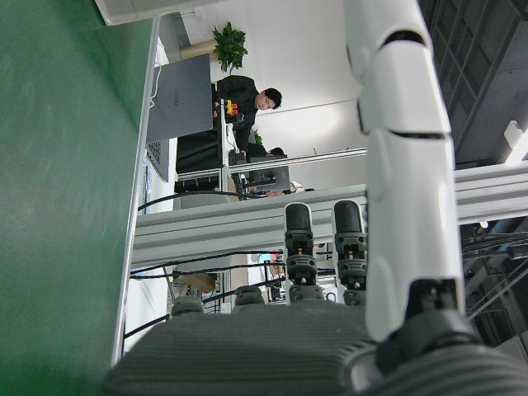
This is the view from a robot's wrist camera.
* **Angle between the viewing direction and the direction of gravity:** 89°
